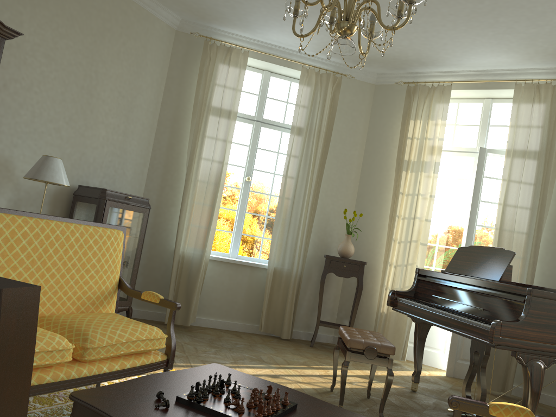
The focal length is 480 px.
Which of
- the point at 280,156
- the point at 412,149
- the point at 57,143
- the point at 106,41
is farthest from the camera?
the point at 280,156

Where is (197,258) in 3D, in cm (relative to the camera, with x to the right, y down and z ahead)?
(-93, 58, 561)

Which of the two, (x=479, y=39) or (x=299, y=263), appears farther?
(x=299, y=263)

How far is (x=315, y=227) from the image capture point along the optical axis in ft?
20.5

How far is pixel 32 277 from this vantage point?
2.57 m

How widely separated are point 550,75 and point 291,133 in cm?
301

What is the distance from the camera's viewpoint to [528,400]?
3.23m

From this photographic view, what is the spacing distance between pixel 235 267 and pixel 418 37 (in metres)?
3.38

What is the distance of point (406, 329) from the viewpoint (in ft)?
18.6

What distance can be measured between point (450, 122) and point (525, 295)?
11.3ft

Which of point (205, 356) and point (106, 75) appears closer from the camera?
point (205, 356)

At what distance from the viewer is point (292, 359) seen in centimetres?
500

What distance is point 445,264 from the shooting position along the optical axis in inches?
236

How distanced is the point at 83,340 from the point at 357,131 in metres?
4.85

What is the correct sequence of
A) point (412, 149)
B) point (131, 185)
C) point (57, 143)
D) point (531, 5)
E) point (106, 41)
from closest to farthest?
1. point (531, 5)
2. point (57, 143)
3. point (106, 41)
4. point (131, 185)
5. point (412, 149)

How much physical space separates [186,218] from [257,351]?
68.9 inches

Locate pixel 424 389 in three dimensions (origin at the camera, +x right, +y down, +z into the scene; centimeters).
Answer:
(144, 178, 474)

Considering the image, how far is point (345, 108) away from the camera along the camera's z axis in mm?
6393

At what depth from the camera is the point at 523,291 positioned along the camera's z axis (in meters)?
3.33

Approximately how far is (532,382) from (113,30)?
4.98m

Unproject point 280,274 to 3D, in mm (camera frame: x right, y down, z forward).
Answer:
(30, 820, 5983)

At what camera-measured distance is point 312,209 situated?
611 cm

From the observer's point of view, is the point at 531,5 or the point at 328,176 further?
the point at 328,176
